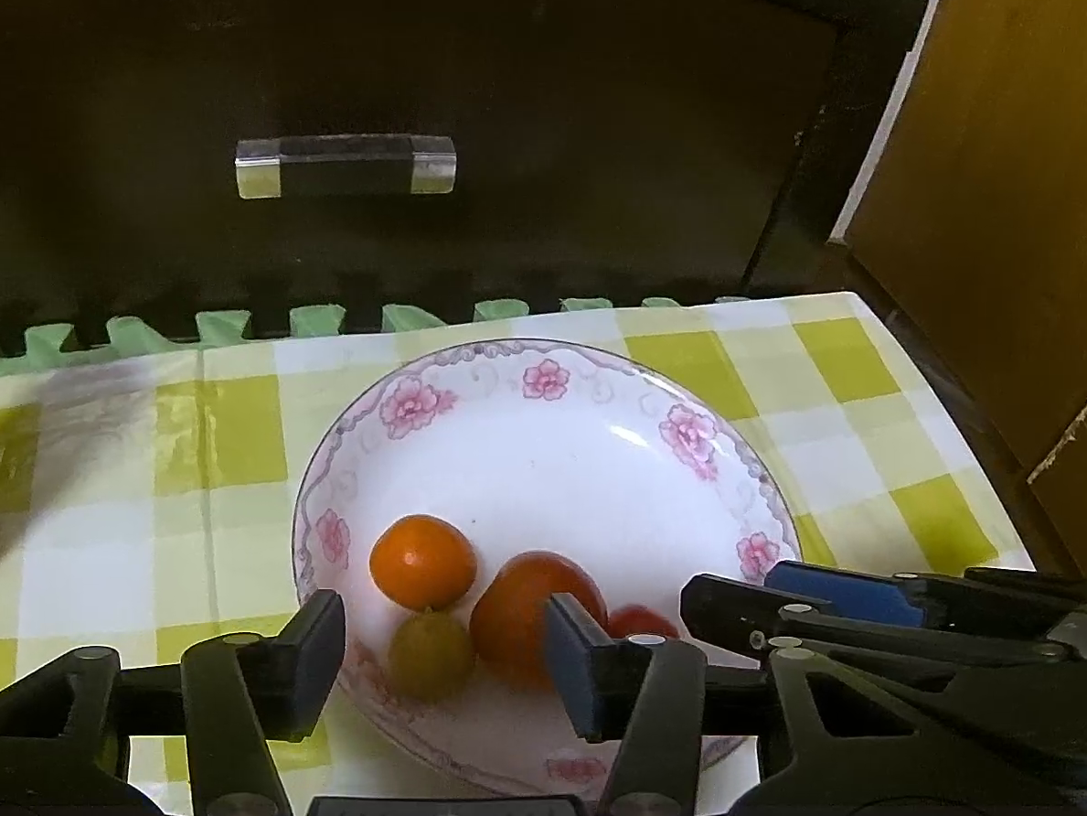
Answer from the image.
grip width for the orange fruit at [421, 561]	3.2 cm.
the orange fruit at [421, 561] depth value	21.5 cm.
